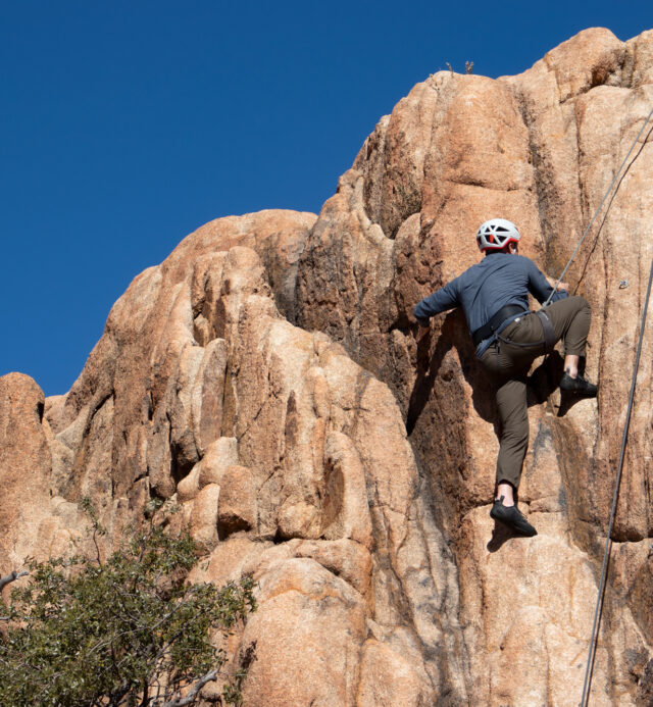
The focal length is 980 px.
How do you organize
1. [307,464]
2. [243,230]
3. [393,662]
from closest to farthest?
[393,662] < [307,464] < [243,230]

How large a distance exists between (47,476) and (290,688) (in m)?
11.5

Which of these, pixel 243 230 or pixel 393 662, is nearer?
pixel 393 662

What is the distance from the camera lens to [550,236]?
15.6 meters

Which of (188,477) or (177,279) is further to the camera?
(177,279)

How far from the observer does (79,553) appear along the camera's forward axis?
19.5 m

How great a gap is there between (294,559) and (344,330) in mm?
5390

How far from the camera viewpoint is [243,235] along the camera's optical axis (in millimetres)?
22094

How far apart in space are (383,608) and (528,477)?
276 cm

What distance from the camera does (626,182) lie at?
14.8 meters

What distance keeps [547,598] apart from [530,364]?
325cm

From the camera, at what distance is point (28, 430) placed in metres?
22.0

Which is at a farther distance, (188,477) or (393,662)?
(188,477)

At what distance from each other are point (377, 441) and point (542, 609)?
12.8 feet

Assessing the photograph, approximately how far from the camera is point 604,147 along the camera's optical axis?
1561cm

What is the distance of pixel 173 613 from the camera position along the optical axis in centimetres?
1296

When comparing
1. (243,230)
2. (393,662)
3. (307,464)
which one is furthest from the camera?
(243,230)

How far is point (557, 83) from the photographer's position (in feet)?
55.7

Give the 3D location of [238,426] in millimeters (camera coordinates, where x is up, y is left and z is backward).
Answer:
(-1293, 1553, -17172)

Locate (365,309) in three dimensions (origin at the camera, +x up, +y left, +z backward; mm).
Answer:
(781, -699, -17359)

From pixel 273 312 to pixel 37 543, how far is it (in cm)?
719

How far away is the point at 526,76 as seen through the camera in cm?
1769

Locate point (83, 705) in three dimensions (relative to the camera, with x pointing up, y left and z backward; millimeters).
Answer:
(-4482, 3098, -12422)
